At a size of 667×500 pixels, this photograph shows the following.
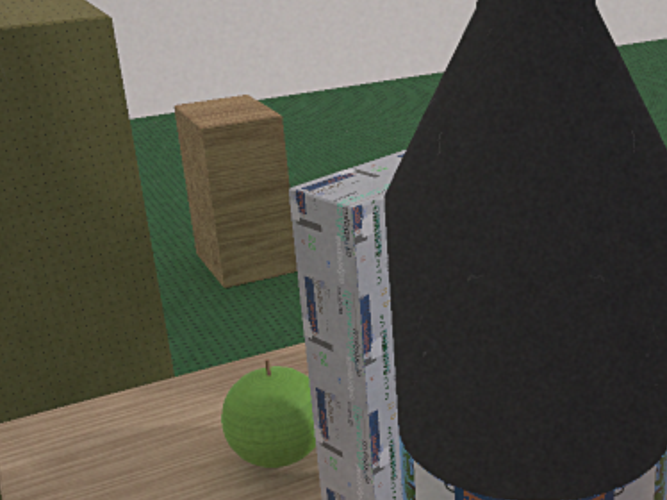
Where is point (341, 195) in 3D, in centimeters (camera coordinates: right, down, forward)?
(0.4, -2.2, 39.7)

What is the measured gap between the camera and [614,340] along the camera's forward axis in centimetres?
24.7

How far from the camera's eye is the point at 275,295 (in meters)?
2.882

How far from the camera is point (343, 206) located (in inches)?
15.22

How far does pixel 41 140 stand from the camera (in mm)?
1611

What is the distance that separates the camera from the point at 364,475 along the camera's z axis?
436 millimetres

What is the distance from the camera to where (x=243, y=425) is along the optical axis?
21.06 inches

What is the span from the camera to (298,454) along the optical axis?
0.543m

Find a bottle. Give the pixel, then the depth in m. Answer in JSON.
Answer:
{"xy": [535, 390], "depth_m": 0.251}

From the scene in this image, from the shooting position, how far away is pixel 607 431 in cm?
25.7
